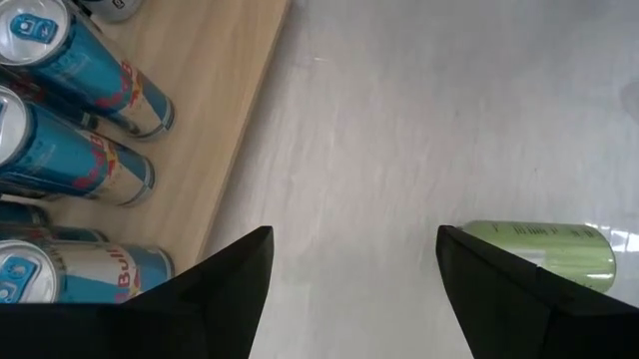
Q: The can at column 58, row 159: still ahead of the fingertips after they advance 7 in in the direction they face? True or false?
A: False.
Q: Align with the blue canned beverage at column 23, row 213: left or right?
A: Left.
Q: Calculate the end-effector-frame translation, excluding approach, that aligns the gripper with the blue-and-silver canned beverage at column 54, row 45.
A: Left 6.4 in, up 2.6 in.
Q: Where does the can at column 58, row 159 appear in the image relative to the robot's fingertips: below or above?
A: Above.
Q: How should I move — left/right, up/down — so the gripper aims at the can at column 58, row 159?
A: Left 6.6 in, up 0.2 in.
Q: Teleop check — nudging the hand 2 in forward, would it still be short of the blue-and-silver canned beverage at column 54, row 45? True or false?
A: True.
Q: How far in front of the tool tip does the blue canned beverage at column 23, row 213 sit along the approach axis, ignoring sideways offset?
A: 5.9 in.
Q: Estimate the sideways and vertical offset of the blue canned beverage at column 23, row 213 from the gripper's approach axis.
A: Left 10.5 in, down 2.5 in.
